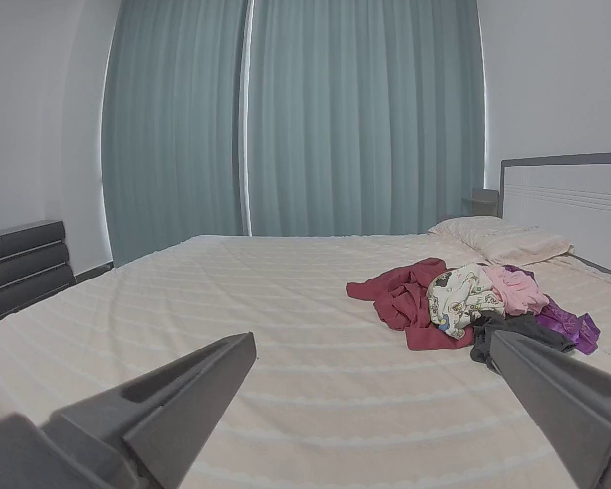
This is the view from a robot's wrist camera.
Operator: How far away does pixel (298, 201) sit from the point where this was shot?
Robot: Somewhere near 1.89 metres.
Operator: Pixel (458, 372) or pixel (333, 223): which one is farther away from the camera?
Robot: Probably pixel (333, 223).
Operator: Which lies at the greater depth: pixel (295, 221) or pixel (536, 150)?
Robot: Looks like pixel (295, 221).
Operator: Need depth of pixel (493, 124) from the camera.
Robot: Its depth is about 1.32 metres.
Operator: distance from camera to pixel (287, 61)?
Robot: Roughly 1.63 metres.
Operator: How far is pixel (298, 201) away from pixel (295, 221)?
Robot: It comes to 0.15 metres.
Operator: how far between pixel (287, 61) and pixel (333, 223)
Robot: Straight line: 1.26 metres.
